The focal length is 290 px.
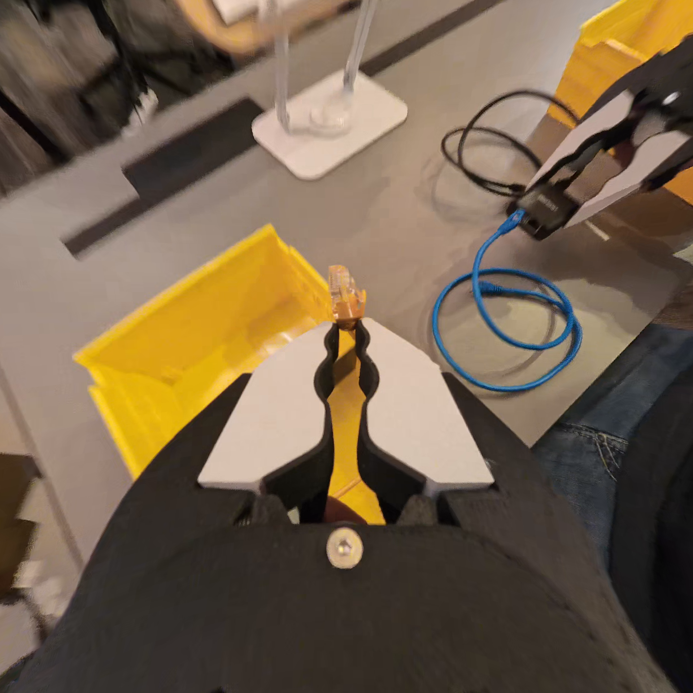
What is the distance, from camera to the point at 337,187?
439mm

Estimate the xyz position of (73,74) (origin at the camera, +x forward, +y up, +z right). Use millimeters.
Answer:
(1730, 1616, -1627)

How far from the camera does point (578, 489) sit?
0.975ft

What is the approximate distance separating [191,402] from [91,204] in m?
0.377

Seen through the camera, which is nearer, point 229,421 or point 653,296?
point 229,421

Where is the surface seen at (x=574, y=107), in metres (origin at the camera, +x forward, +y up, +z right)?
(0.431, 0.354, 0.338)

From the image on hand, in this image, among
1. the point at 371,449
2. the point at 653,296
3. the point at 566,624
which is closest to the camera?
the point at 566,624

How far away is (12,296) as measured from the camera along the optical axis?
406 millimetres

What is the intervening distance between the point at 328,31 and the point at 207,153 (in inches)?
14.56

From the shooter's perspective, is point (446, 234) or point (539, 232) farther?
point (446, 234)

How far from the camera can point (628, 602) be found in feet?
0.799

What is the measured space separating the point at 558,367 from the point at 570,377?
0.027 metres

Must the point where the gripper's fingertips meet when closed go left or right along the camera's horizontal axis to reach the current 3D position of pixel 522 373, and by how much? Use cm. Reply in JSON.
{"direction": "right", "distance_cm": 20.1}

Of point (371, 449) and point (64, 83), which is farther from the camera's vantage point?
point (64, 83)

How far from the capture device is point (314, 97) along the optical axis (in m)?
0.501

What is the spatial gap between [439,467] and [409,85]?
26.01 inches

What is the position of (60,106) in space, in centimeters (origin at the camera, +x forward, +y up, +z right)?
(163.4, 134.8, -160.7)

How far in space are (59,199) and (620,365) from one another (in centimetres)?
83.5

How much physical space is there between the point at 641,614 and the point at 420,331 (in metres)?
0.305

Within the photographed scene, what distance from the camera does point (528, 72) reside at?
50.5 centimetres

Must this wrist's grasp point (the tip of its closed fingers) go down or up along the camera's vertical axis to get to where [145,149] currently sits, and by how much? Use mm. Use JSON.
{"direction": "up", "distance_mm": 320}

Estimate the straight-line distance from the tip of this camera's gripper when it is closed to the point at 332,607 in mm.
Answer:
111

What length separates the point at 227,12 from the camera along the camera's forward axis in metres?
0.283

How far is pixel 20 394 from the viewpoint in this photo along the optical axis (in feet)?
1.178

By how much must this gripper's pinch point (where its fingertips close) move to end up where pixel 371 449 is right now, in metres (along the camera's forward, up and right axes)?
(-0.073, -0.035, 0.006)

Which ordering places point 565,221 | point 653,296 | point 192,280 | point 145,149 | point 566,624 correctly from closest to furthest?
point 566,624 → point 192,280 → point 565,221 → point 653,296 → point 145,149

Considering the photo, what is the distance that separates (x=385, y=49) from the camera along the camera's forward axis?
1.789 feet
